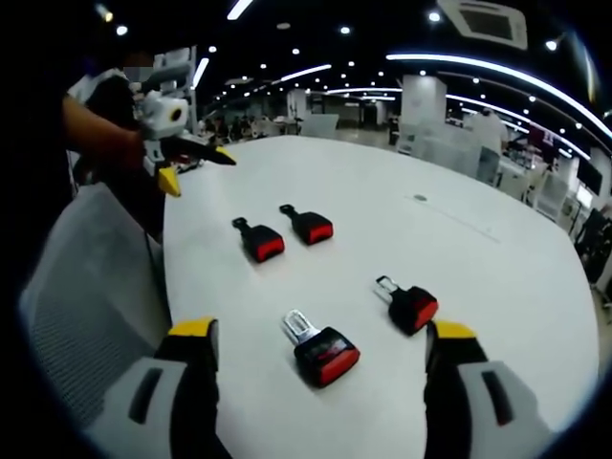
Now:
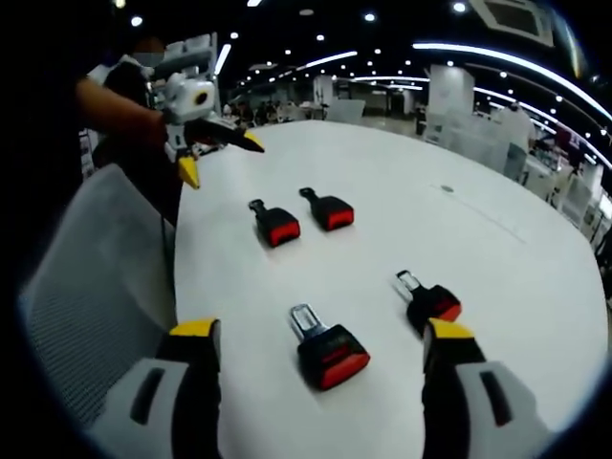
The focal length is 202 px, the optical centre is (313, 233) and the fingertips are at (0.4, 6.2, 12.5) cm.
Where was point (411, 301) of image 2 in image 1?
[391, 303]
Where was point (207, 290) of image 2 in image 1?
[201, 303]
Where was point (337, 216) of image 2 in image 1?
[317, 231]
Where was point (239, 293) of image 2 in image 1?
[232, 305]
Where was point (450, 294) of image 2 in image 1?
[427, 293]
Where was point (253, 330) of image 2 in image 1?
[249, 338]
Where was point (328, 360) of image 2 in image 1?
[323, 357]
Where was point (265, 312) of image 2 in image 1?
[258, 321]
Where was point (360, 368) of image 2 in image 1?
[353, 364]
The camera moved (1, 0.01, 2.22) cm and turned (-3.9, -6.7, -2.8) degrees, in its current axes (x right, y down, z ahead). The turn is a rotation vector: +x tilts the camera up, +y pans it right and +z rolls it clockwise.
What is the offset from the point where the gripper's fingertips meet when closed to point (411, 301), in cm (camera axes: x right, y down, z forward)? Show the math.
Match in image 1: (391, 303)
Lens distortion: too large to triangulate
Depth by eye ≈ 18.5 cm
Right of the camera ≈ 10.3 cm
Down from the camera ≈ 7.1 cm
From the fingertips = (right, down, depth) − fingertips = (10.3, 7.1, 18.5) − (0.4, 6.2, 12.5) = (9.9, 0.9, 6.0) cm
Between the fingers? no
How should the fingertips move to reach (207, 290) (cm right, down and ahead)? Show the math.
Match in image 1: (201, 303)
Lens distortion: too large to triangulate
Depth by eye ≈ 22.6 cm
Right of the camera ≈ -13.4 cm
Down from the camera ≈ 7.2 cm
From the fingertips = (right, down, depth) − fingertips = (-13.4, 7.2, 22.6) − (0.4, 6.2, 12.5) = (-13.8, 1.0, 10.1) cm
Between the fingers? no
